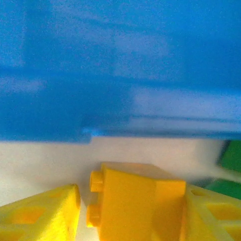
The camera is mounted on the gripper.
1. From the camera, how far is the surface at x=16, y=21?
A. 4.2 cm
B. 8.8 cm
B
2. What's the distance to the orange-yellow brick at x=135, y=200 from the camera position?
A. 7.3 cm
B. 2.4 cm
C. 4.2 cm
A
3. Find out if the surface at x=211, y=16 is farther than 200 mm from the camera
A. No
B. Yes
A
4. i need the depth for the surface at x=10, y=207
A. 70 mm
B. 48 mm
A
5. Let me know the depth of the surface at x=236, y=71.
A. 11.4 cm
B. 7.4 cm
A
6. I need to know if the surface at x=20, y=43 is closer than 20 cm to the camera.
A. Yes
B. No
A
